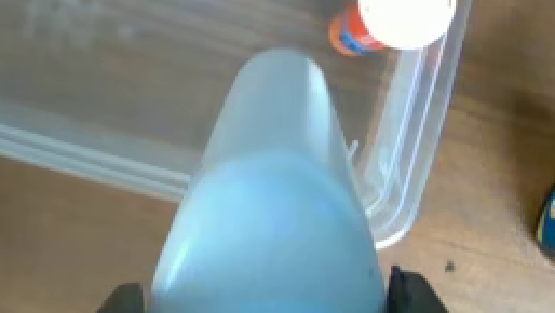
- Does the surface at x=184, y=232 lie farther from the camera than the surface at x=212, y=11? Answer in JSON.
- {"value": false}
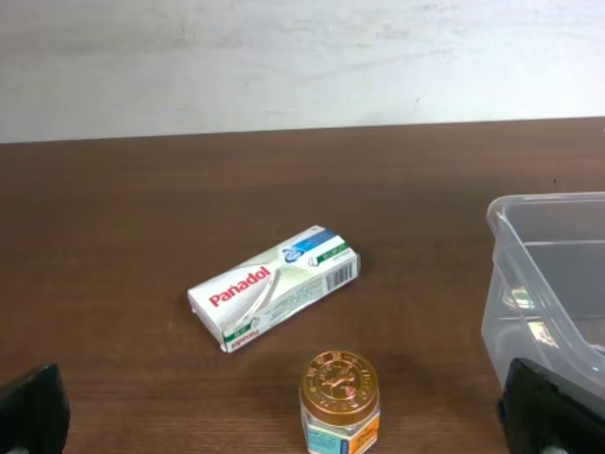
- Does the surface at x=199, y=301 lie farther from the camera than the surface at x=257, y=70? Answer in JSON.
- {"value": false}
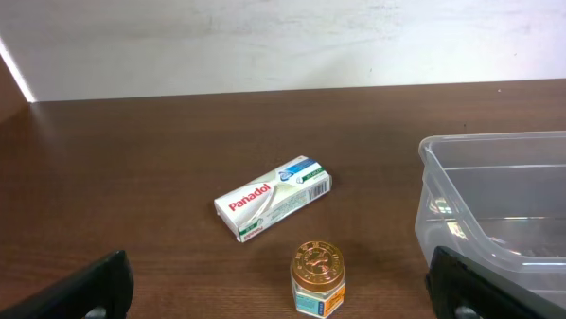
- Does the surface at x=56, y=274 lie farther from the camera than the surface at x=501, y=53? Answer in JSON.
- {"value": false}
